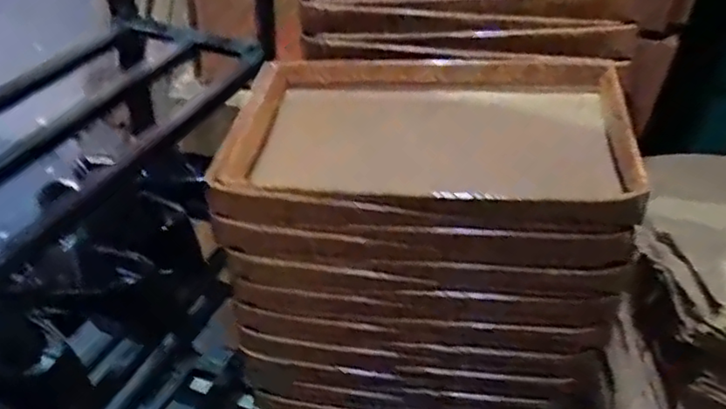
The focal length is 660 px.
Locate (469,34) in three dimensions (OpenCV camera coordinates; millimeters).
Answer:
(114, -182, 706)

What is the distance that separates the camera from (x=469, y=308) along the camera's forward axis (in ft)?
1.94

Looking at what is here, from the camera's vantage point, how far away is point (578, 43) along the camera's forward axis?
0.71 m

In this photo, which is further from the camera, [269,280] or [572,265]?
[269,280]

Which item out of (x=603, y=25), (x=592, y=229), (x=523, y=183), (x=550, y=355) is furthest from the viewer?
(x=603, y=25)

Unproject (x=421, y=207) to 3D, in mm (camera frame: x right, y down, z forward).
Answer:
(45, 2, 511)

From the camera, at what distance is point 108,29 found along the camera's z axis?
90.8 cm

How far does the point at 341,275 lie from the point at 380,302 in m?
0.05

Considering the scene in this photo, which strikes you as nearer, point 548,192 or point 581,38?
point 548,192

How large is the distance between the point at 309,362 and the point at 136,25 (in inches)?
20.60

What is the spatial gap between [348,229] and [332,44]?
0.27 m

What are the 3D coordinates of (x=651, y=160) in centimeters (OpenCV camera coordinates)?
(43.6, -6.7, 99.6)

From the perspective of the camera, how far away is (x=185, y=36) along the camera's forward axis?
865 mm

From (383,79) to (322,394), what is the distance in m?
0.34

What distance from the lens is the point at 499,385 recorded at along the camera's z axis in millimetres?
663

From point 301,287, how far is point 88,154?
1.711 feet

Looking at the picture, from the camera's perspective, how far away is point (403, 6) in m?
0.70

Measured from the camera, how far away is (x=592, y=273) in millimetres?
542

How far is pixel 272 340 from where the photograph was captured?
0.67 meters

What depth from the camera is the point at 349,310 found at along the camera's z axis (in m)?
0.61

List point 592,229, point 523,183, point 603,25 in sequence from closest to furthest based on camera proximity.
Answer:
point 592,229, point 523,183, point 603,25

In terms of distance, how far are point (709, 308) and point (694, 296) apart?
0.03 meters

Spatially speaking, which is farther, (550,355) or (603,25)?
(603,25)
